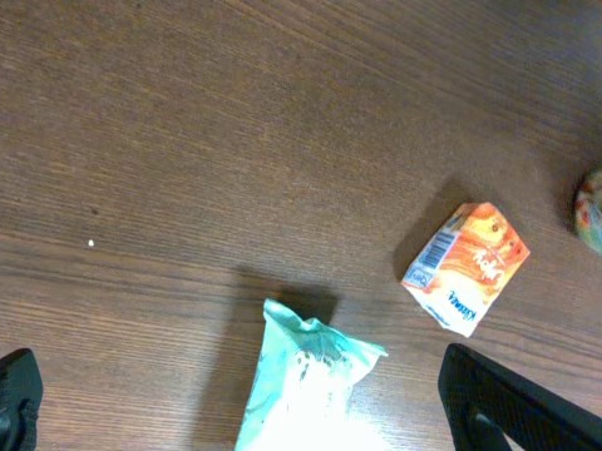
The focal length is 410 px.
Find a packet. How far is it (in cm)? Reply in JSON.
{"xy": [472, 257], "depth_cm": 25.8}
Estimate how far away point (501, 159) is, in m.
0.29
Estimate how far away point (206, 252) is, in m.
0.23
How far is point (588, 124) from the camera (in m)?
0.31
